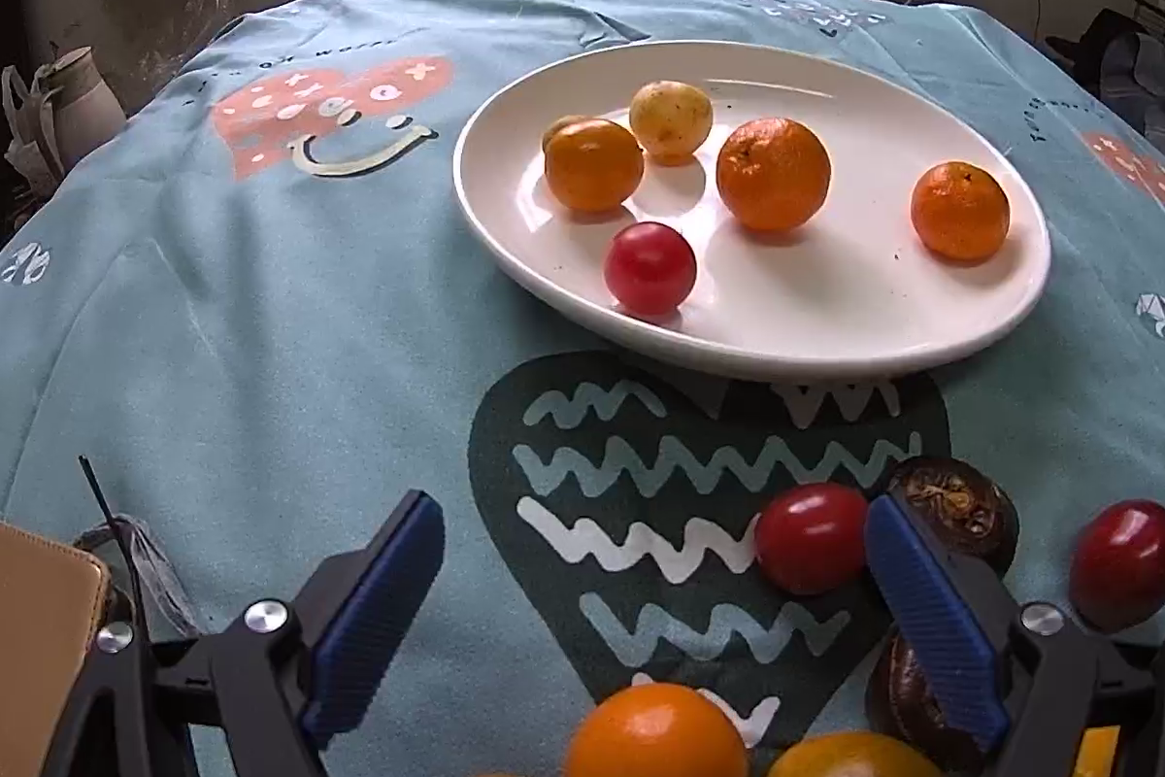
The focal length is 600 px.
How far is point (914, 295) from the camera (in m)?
0.215
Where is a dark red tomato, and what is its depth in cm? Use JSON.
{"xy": [811, 529], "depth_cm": 13.3}
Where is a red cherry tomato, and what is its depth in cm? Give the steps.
Position in the image: (649, 266)
Endpoints: (616, 235), (682, 300)
Span in the image = sqrt((682 - 616)**2 + (300 - 235)**2) = 93 px
Actual span ~ 2.9 cm
Depth = focal length * actual span / span in the image = 600 * 2.9 / 93 = 18.7 cm
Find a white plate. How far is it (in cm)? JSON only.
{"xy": [848, 297], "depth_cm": 21.4}
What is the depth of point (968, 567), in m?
0.083
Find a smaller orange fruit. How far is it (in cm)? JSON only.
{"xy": [956, 200], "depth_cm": 21.4}
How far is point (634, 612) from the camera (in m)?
0.134
